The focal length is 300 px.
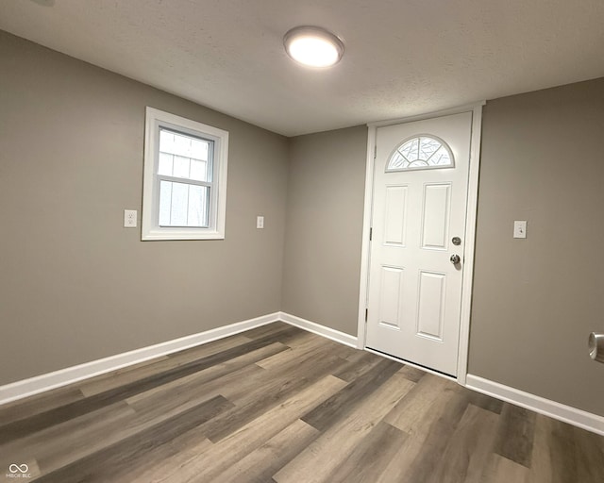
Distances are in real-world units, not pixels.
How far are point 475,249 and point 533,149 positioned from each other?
31.2 inches

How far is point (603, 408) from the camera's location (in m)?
1.87

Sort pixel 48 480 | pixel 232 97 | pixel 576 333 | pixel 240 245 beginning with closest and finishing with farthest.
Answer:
pixel 48 480, pixel 576 333, pixel 232 97, pixel 240 245

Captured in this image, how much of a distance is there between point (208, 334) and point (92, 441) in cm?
138

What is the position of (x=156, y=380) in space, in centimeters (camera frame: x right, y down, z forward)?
(-107, 102, 222)

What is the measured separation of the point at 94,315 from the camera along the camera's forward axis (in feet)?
7.29

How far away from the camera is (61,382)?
2.07 m

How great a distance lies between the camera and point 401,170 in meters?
2.76

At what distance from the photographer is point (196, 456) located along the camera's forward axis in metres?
1.53

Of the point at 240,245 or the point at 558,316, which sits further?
the point at 240,245

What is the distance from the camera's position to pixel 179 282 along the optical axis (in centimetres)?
272

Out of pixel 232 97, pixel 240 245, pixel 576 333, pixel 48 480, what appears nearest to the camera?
pixel 48 480

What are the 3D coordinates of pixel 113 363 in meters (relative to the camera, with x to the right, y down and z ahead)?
(-1.44, 0.94, 2.32)

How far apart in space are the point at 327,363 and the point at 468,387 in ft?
3.66

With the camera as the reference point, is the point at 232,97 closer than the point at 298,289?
Yes

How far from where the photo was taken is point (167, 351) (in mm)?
2652

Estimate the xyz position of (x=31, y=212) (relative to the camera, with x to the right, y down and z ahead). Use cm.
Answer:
(-170, -18, 191)

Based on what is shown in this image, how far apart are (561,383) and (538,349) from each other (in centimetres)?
23

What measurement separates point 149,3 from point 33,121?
111cm

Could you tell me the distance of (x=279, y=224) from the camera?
363 centimetres

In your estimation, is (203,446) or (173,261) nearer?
(203,446)

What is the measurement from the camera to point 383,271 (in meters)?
2.88

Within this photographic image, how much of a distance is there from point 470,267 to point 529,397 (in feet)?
3.16
